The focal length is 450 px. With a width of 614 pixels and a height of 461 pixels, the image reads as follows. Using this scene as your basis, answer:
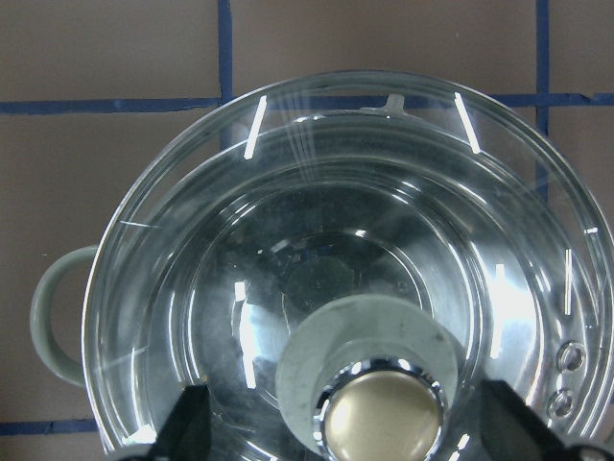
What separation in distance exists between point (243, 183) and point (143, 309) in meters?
0.076

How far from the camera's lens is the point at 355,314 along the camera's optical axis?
16.4cm

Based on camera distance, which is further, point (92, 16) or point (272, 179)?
point (92, 16)

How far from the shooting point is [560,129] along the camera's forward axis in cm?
34.4

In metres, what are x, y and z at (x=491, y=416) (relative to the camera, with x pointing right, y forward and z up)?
(0.056, 0.136, -0.057)

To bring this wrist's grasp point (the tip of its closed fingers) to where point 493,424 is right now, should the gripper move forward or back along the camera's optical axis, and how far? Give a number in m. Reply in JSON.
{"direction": "back", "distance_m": 0.025}

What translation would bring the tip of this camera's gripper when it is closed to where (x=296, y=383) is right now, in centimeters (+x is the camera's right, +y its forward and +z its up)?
(-1.6, 0.6, 0.1)

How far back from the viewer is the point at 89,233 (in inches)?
12.97

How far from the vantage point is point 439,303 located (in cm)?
29.6

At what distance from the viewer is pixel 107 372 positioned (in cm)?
20.1

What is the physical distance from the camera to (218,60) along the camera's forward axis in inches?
12.92

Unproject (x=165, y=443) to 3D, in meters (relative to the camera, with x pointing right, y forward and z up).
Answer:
(-0.036, 0.111, -0.053)

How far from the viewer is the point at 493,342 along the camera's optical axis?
0.892 ft

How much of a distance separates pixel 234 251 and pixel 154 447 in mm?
176

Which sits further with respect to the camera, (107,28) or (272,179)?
(107,28)

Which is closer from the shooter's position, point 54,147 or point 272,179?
point 272,179

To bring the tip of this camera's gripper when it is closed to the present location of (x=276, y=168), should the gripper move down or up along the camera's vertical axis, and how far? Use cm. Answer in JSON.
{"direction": "up", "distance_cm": 8.7}

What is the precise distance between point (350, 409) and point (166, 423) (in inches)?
2.18

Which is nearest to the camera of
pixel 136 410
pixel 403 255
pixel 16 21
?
pixel 136 410

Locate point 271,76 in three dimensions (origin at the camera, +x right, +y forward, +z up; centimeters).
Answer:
(-2.7, 33.1, 11.4)

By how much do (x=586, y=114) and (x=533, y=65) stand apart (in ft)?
0.185

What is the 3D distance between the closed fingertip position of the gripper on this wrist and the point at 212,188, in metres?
0.105

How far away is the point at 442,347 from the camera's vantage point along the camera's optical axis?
0.169 metres

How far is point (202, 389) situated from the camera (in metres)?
0.140

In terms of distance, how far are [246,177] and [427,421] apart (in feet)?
0.419

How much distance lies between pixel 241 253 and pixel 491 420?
182 mm

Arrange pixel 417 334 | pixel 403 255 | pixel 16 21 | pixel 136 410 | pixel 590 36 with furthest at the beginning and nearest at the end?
pixel 590 36 → pixel 16 21 → pixel 403 255 → pixel 136 410 → pixel 417 334
